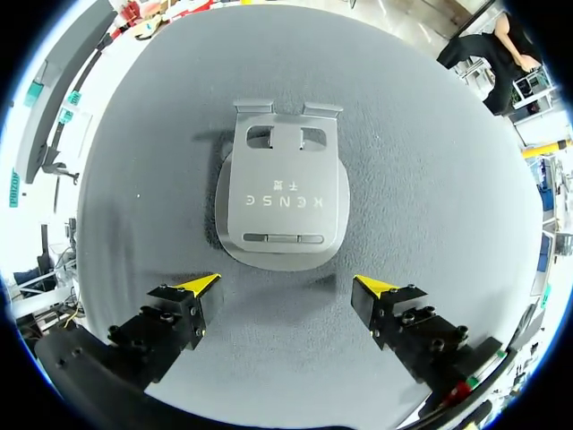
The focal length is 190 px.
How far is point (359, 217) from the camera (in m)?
0.12
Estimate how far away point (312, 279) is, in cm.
11.5
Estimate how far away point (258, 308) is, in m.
0.11
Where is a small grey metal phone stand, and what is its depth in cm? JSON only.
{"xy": [283, 192], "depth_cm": 9.8}
